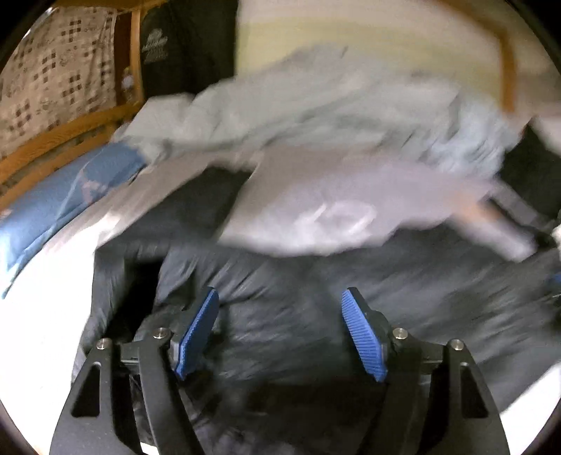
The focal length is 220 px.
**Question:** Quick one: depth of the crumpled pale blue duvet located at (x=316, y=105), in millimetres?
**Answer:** 499 mm

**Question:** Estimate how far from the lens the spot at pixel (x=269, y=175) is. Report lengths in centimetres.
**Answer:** 44.0 cm

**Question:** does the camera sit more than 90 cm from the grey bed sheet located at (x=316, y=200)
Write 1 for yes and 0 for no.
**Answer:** 0

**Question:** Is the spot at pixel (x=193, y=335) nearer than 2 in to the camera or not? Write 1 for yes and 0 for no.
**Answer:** 0

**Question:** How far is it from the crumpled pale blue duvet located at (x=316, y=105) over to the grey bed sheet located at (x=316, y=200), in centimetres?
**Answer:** 32.1 cm

